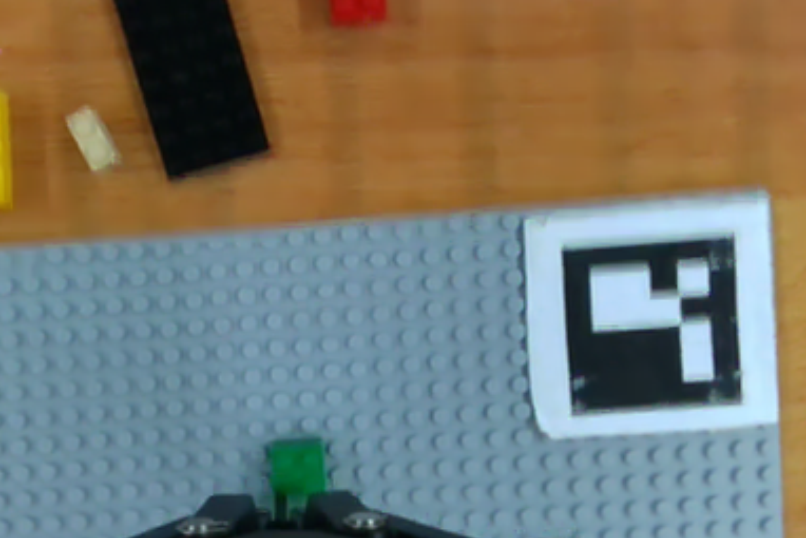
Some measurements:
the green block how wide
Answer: approximately 0.017 m
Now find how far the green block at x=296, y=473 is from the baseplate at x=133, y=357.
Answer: approximately 0.060 m
